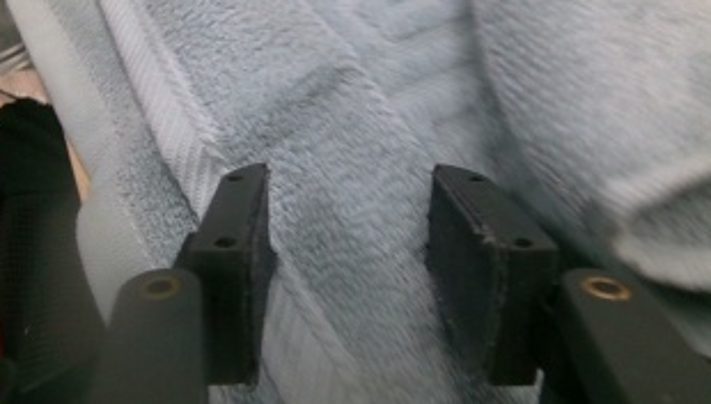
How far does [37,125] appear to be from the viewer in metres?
0.250

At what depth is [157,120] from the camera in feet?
0.500

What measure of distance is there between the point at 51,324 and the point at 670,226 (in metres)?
0.208

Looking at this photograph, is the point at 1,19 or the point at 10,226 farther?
the point at 1,19

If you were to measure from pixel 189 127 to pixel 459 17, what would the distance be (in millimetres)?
88

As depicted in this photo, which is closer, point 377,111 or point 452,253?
point 452,253

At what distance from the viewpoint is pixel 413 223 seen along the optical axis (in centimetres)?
12.0

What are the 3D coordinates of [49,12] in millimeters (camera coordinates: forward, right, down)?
(177, -118, -73)

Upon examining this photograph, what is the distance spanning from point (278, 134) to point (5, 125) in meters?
0.201

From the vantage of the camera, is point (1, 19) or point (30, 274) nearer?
point (30, 274)

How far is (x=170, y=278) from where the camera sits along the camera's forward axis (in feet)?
0.228

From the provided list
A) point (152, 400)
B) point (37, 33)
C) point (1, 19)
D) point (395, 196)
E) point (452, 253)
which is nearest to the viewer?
point (152, 400)

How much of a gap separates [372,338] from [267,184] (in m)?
0.039

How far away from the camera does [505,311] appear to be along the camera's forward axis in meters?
0.078

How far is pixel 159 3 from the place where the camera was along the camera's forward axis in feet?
0.549

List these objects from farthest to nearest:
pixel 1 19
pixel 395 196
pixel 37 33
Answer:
pixel 1 19
pixel 37 33
pixel 395 196

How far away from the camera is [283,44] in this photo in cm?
15.7

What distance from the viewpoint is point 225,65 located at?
6.21 inches

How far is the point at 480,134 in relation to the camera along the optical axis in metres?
0.126

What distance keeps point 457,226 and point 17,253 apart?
0.652 ft

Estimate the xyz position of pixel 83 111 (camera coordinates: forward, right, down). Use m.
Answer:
(0.163, -0.094, -0.031)

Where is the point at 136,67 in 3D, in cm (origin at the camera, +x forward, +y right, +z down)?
(16.0, -7.4, -4.5)
